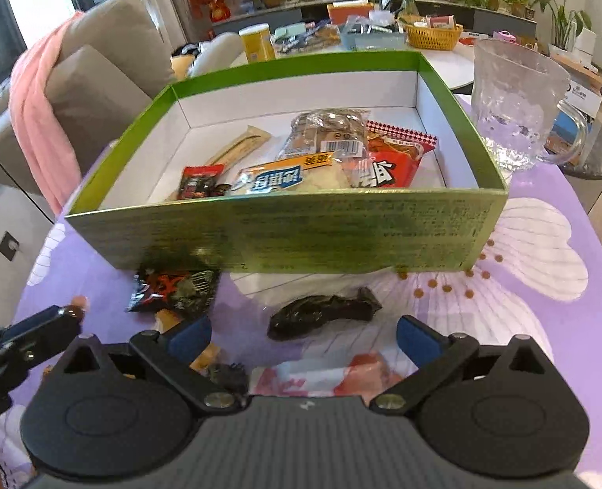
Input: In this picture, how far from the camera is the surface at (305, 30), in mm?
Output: Around 768 mm
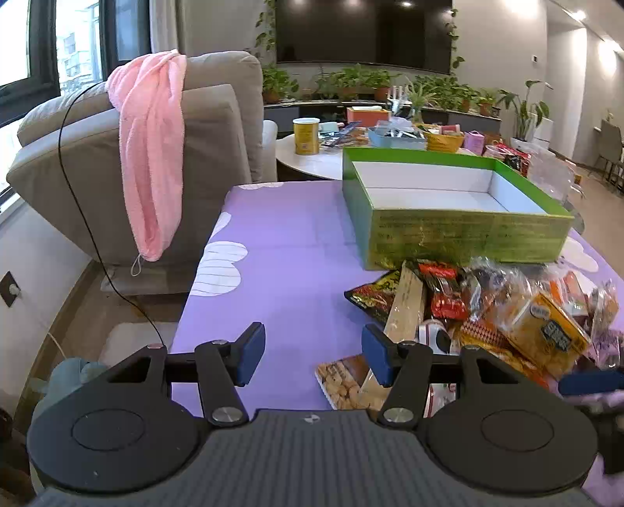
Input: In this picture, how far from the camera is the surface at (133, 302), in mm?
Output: Around 940 mm
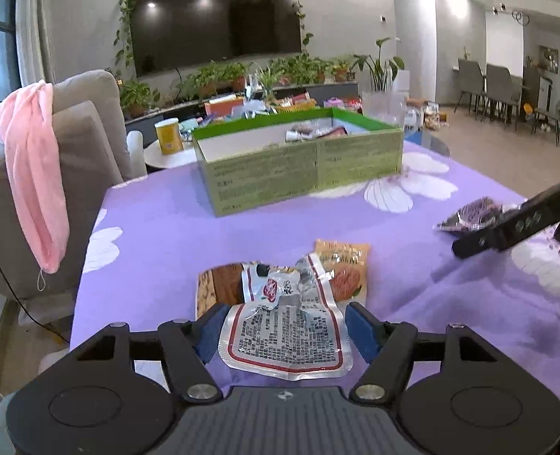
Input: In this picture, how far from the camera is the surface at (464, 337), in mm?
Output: Around 76 mm
